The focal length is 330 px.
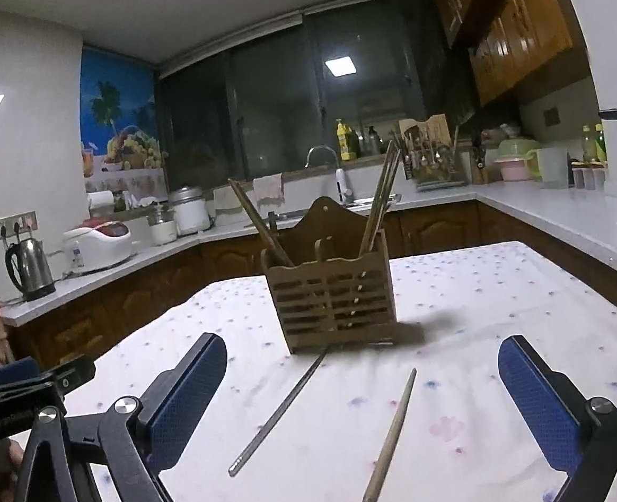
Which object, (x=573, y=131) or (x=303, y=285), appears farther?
(x=573, y=131)

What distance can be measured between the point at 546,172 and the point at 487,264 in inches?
28.92

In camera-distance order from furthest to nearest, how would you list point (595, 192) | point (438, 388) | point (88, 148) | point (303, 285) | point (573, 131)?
point (88, 148) → point (573, 131) → point (595, 192) → point (303, 285) → point (438, 388)

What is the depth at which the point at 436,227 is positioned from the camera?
53.15 inches

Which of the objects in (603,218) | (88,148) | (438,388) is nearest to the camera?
(438,388)

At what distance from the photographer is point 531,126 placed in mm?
1516

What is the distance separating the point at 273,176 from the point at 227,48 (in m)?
1.150

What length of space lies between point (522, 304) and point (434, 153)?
1.417 metres

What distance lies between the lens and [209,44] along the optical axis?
2143mm

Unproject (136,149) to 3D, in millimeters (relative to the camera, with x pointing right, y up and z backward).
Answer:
(-1317, 727, -2127)

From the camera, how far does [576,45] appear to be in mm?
546

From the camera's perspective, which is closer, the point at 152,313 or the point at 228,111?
the point at 152,313

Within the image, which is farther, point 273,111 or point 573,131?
point 273,111

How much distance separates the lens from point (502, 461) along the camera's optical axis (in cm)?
16.0

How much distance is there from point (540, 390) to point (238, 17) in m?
2.561

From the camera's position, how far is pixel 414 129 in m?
1.601

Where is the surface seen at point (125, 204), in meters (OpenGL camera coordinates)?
(-1.203, 0.285, -1.877)

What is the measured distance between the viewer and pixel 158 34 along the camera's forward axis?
180.8 cm

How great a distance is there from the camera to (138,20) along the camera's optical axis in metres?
1.559

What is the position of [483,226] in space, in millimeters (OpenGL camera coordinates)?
(723, 101, -1217)

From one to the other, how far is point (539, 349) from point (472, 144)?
1.572 meters

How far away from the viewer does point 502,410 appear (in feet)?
0.680

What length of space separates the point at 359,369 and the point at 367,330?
0.055 m
